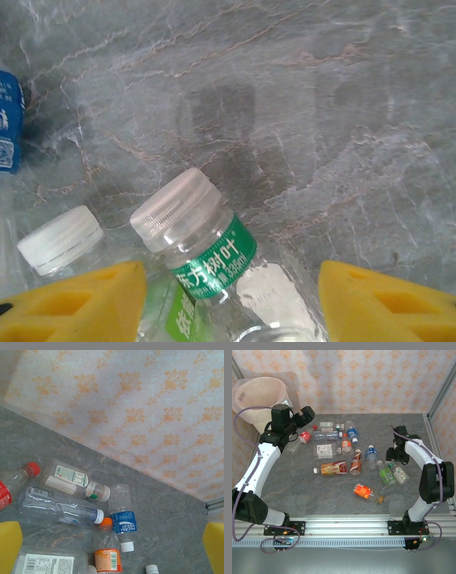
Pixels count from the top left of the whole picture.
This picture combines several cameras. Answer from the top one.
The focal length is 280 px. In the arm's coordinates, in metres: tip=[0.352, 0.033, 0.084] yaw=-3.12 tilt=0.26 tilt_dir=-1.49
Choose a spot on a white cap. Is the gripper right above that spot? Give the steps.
White cap: at (60, 238)
Going straight down, the gripper lands at: (232, 239)
Gap right in the image ~ -0.075 m
Gap up in the image ~ 0.001 m
Image right, in the arm's axes = (cos(yaw), sin(yaw)) = (cos(-3.12), sin(-3.12)) = (-1.000, -0.022)
Image up, in the arm's axes = (-sin(yaw), cos(yaw)) = (0.022, -1.000)
Move = gap right * image right + gap up * image up = -0.075 * (-1.000, -0.022) + 0.001 * (0.022, -1.000) = (0.075, 0.001) m
Target = tip + move = (0.352, 0.033) + (0.075, 0.001) = (0.427, 0.034) m
Length of the move = sqrt(0.075**2 + 0.001**2) = 0.075 m
Lined up (within 0.02 m)? 0.075 >= 0.02, so no
